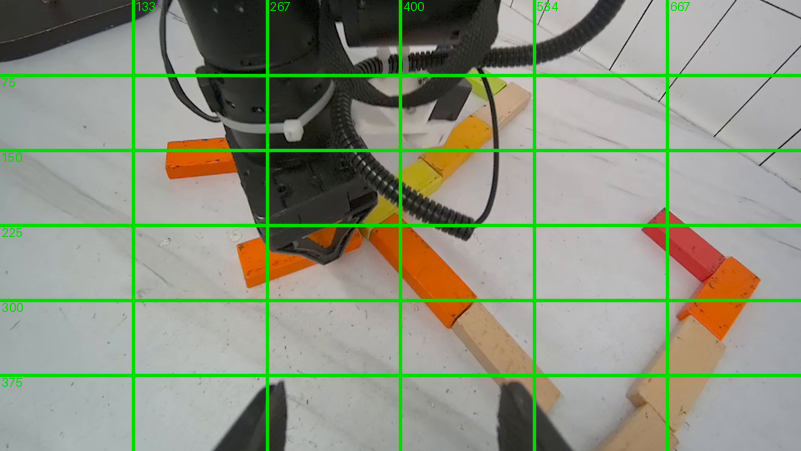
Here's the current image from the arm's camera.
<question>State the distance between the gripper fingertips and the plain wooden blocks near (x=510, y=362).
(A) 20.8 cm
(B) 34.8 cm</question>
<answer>A</answer>
